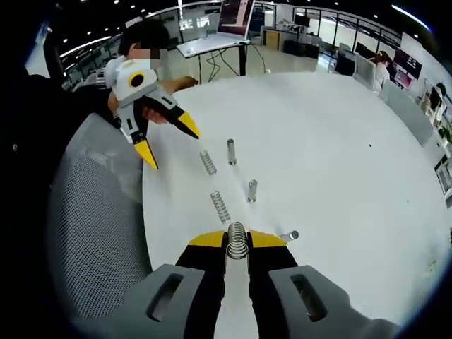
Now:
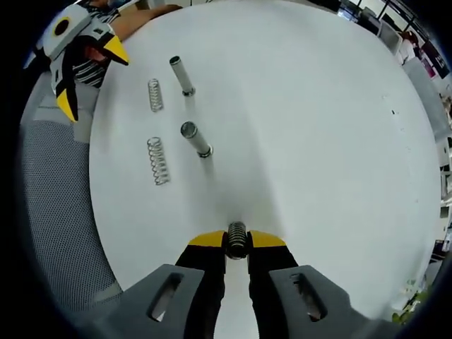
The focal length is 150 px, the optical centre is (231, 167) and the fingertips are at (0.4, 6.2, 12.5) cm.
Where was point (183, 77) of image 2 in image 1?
[233, 152]
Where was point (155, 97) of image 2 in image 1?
[208, 163]
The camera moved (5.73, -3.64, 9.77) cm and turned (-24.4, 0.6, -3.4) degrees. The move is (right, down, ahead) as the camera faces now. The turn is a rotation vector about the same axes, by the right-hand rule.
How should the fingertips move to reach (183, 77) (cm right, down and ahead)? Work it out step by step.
In image 1: (233, 152)
Lens distortion: too large to triangulate
Estimated depth ≈ 13.6 cm
Right of the camera ≈ -5.2 cm
Down from the camera ≈ -9.9 cm
Offset = (right, down, depth) - fingertips = (-5.2, -9.9, 13.6) - (0.4, 6.2, 12.5) = (-5.6, -16.1, 1.1) cm
Would closing now pinch that exact spot? no
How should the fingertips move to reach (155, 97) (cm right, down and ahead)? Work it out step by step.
In image 1: (208, 163)
Lens distortion: too large to triangulate
Estimated depth ≈ 16.5 cm
Right of the camera ≈ -10.0 cm
Down from the camera ≈ -9.4 cm
Offset = (right, down, depth) - fingertips = (-10.0, -9.4, 16.5) - (0.4, 6.2, 12.5) = (-10.4, -15.6, 4.0) cm
Would closing now pinch that exact spot? no
